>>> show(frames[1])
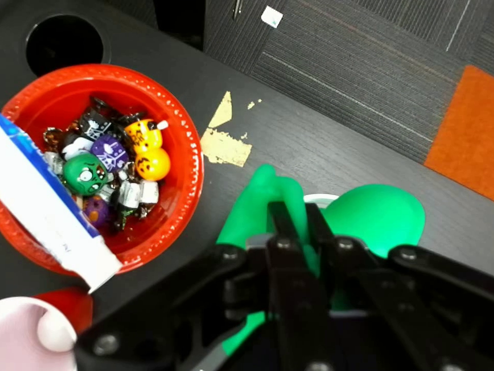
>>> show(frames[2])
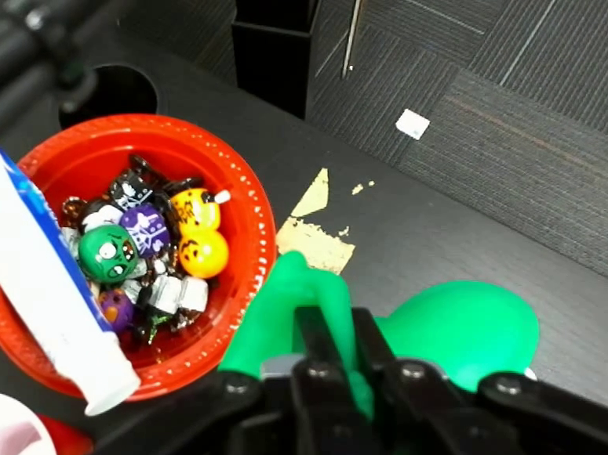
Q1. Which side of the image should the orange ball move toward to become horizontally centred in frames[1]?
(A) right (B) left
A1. A

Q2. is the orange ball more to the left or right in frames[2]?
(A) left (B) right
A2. A

